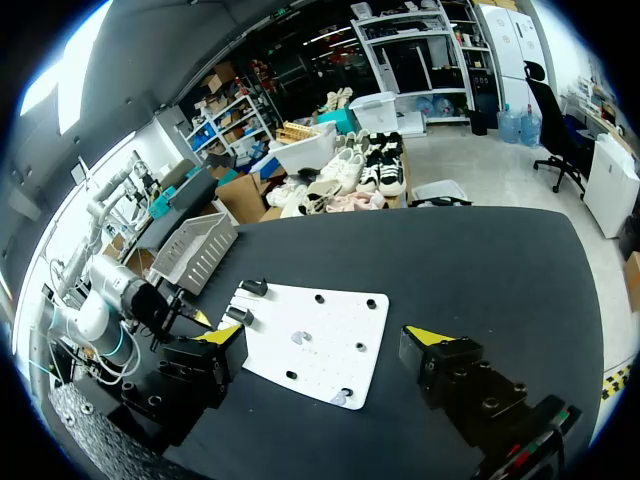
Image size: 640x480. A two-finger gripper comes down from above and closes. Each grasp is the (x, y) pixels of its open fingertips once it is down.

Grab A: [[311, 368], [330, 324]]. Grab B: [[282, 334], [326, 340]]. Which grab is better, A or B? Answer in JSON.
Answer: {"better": "B", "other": "misses"}

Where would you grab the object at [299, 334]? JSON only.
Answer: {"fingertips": [[298, 352], [306, 326]]}

